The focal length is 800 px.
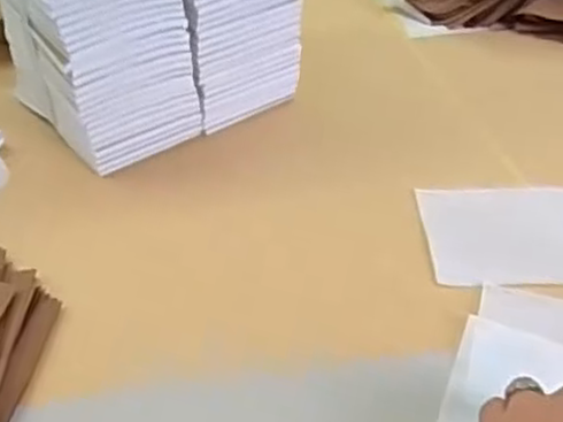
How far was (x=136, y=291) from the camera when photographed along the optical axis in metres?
0.592

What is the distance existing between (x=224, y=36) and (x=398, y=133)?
0.613 ft

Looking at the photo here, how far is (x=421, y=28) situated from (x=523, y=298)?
0.422 meters

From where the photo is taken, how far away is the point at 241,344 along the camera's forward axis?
56.8cm

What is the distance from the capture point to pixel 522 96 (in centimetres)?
78.5

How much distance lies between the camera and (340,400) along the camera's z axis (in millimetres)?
531

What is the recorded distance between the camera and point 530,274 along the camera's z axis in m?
0.595

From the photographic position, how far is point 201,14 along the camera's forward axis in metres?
0.671

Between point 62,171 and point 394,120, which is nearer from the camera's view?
point 62,171

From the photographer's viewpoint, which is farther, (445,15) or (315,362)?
(445,15)

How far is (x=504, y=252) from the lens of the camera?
0.606 metres

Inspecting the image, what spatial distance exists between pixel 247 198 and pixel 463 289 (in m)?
0.197

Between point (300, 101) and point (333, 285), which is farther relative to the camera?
point (300, 101)

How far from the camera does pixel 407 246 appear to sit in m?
0.632

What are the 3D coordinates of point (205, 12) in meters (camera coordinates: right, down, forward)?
(-0.065, -0.171, 0.673)

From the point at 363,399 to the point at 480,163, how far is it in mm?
282

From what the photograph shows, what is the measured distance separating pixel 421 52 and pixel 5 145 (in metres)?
0.440

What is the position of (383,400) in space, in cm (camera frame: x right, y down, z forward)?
(6.3, 11.8, 52.7)

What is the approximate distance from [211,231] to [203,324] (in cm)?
9.9

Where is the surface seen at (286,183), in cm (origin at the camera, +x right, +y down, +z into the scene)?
(0.4, -2.5, 70.5)

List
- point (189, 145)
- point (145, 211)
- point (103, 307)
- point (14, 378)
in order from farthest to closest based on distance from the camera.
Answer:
point (189, 145)
point (145, 211)
point (103, 307)
point (14, 378)

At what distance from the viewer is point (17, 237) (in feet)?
2.058

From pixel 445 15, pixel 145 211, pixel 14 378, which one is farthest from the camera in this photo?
pixel 445 15
